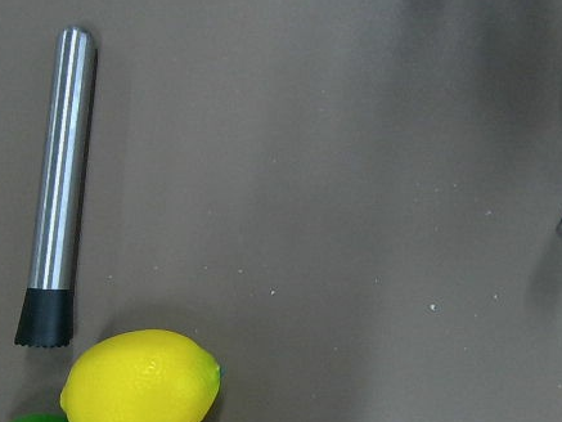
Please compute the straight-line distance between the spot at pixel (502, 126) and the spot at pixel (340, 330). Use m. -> Roughly 0.159 metres in a straight line.
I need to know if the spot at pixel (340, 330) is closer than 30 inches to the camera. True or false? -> True
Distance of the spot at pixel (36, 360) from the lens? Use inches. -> About 15.4 inches.
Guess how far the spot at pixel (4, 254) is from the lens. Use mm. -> Roughly 402 millimetres from the viewpoint.
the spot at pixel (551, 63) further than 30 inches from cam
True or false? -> False
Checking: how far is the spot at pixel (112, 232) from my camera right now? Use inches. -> I'd say 15.5 inches.
